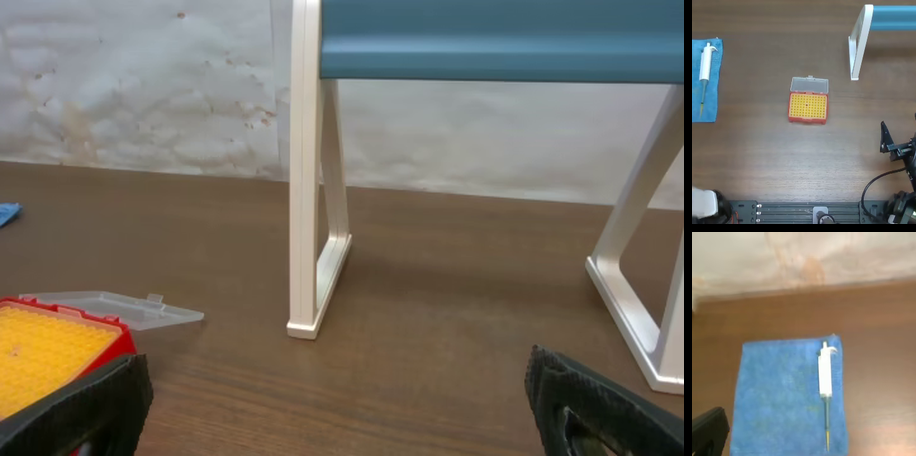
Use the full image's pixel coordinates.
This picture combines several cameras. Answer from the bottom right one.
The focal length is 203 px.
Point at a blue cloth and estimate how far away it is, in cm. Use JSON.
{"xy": [775, 394], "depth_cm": 52.7}
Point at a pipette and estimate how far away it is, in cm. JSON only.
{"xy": [825, 387], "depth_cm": 50.1}
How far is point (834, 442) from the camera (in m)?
0.473
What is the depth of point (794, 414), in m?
0.504
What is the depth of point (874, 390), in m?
0.512
